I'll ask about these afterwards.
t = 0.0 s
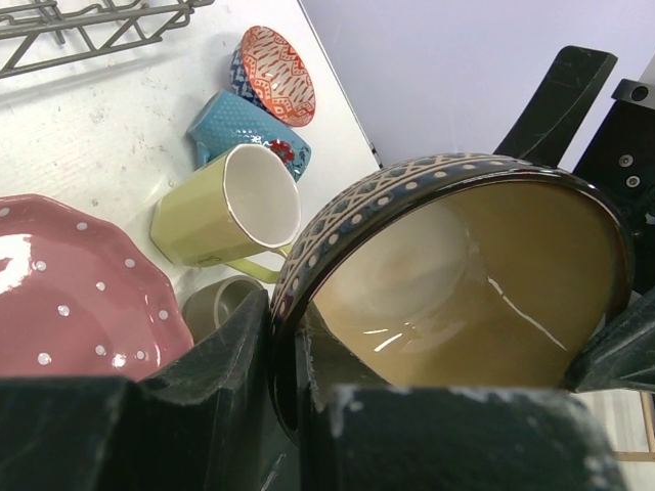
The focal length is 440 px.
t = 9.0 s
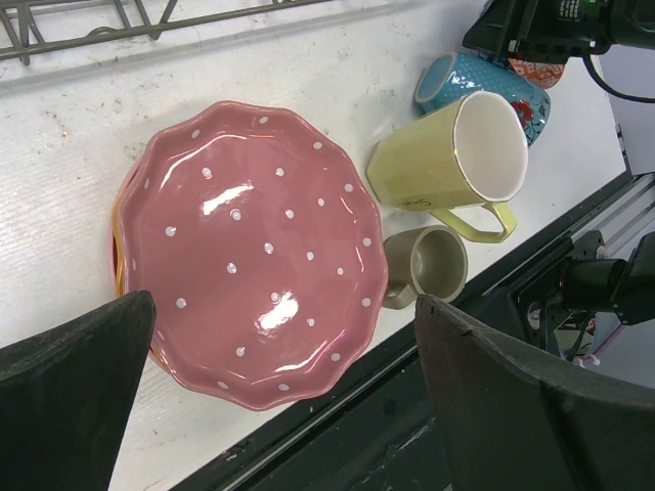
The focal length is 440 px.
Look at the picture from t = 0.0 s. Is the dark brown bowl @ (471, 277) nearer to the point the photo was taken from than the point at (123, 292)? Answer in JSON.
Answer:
{"estimate": true}
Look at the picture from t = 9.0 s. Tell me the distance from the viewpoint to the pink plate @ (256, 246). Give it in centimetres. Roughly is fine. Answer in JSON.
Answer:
{"estimate_cm": 29}
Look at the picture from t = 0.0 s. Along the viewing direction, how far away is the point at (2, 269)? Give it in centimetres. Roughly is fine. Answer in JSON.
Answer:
{"estimate_cm": 24}
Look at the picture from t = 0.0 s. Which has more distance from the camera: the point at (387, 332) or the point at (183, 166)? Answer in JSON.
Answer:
{"estimate": "point at (183, 166)"}
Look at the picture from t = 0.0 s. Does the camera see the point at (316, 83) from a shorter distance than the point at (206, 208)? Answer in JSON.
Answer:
{"estimate": false}
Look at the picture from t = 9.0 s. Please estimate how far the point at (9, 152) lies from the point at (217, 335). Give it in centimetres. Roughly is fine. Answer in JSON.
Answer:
{"estimate_cm": 17}
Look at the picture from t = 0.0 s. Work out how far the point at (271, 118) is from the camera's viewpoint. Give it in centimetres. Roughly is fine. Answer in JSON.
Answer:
{"estimate_cm": 43}
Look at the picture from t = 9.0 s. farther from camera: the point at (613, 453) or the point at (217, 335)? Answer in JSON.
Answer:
{"estimate": "point at (217, 335)"}
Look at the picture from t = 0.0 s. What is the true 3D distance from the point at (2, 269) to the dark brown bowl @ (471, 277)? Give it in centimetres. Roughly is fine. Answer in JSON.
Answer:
{"estimate_cm": 25}
